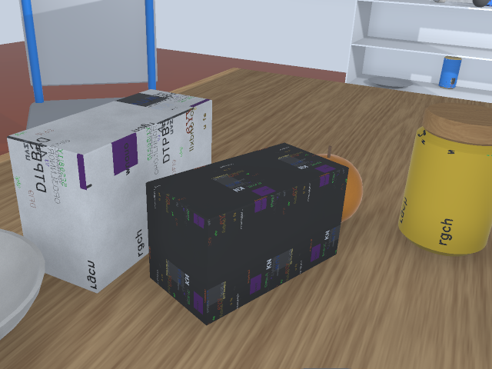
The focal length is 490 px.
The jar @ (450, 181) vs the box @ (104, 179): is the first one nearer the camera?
No.
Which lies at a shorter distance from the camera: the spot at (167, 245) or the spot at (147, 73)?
That would be the spot at (167, 245).
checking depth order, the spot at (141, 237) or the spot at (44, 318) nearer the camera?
Closer: the spot at (44, 318)
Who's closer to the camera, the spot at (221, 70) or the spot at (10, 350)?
The spot at (10, 350), it seems.
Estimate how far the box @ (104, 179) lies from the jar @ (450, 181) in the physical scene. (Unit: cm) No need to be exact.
I'd say 25 cm.
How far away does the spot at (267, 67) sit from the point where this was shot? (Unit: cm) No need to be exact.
Roughly 470 cm from the viewpoint.
